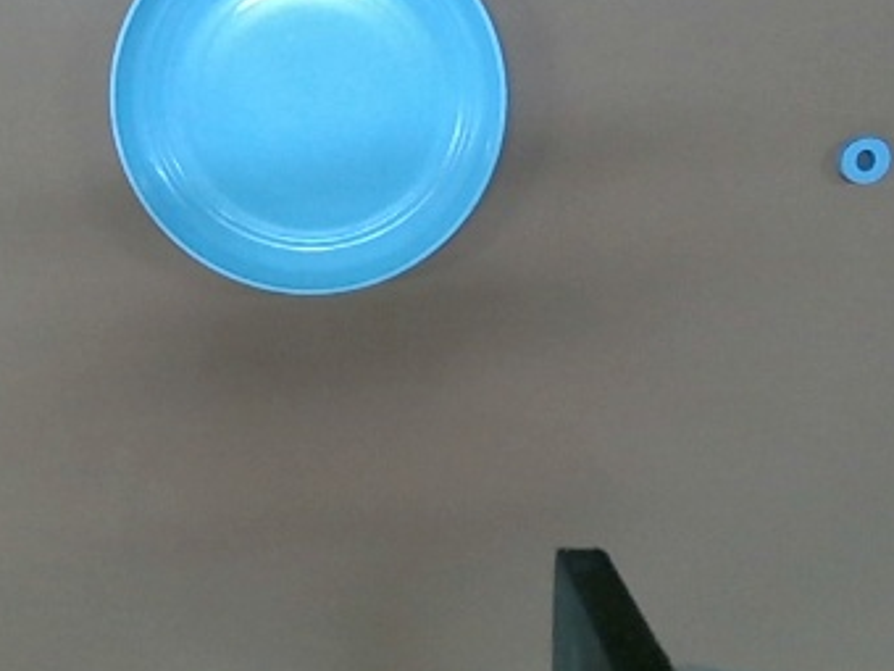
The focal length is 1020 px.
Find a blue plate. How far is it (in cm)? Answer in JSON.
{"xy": [308, 69], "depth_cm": 52.0}
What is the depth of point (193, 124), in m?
0.525
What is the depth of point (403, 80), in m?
0.520
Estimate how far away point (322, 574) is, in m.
0.587
